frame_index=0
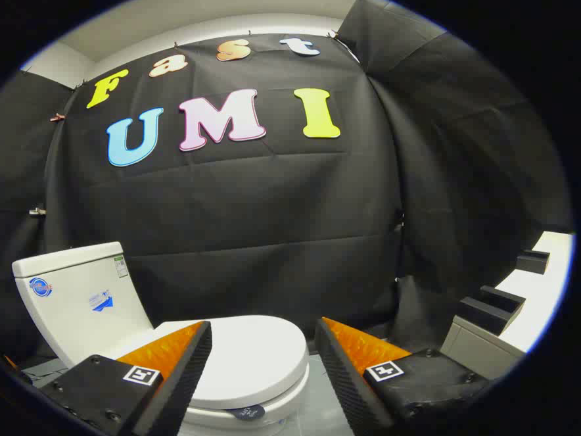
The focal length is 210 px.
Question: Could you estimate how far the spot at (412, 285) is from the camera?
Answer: 83.6 cm

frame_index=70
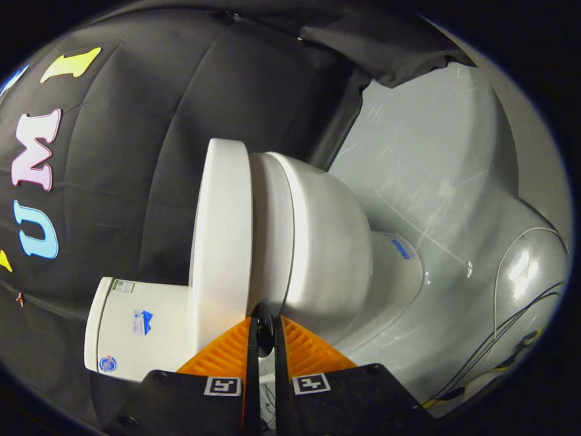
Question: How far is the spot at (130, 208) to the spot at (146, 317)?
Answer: 52.1 cm

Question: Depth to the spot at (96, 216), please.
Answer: 60.4 cm

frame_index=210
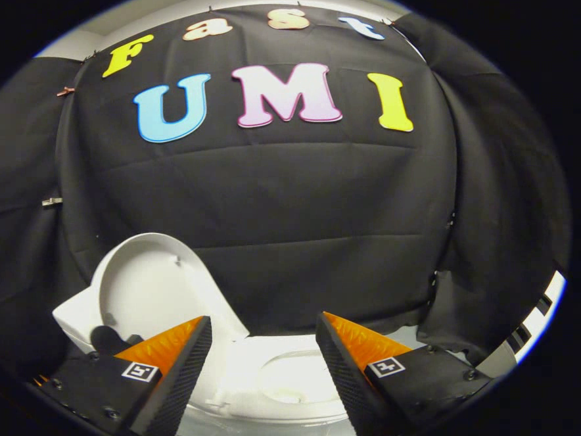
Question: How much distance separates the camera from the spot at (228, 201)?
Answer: 71.2 cm

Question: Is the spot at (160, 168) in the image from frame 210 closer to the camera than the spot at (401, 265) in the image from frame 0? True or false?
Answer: true

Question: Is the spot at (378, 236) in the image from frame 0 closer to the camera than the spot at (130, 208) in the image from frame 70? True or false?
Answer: false

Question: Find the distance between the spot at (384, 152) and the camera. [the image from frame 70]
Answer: 71.8 cm

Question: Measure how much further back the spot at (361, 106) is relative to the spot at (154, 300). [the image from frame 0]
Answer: 14.0 cm

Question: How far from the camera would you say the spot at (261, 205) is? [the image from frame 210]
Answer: 72.5 cm

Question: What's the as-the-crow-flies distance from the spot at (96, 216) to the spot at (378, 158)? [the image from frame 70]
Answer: 118.0 cm

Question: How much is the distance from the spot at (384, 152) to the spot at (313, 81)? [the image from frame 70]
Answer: 47.3 cm

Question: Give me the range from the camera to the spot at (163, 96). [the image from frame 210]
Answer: 57.2 cm

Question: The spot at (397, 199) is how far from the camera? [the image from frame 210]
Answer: 75.7 cm

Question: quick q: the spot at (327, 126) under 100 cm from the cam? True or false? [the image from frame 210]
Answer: true

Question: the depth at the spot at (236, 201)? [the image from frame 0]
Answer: 80.3 cm

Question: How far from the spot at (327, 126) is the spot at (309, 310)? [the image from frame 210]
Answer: 85.6 cm

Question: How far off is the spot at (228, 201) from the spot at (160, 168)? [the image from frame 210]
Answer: 30.4 cm

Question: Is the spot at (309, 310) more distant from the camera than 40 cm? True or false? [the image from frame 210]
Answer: true

